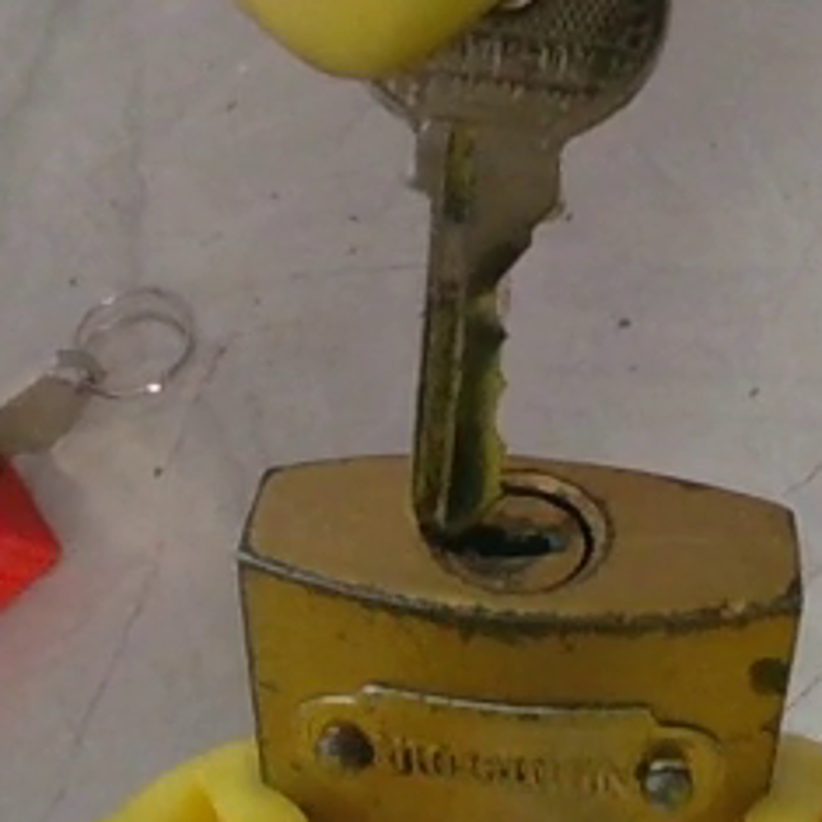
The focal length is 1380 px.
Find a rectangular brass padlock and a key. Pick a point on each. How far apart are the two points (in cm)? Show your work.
Rectangular brass padlock: pixel (543, 736), depth ≈ 7.1 cm
Key: pixel (557, 61), depth ≈ 6.4 cm
Offset across the image ≈ 3.4 cm
Depth offset = 7.1 - 6.4 = 0.7 cm
Distance = sqrt(offset across the image^2 + depth offset^2) = sqrt(3.4^2 + 0.7^2) = 3.5 cm
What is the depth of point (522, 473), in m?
0.076
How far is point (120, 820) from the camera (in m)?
0.080
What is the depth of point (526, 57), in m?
0.064
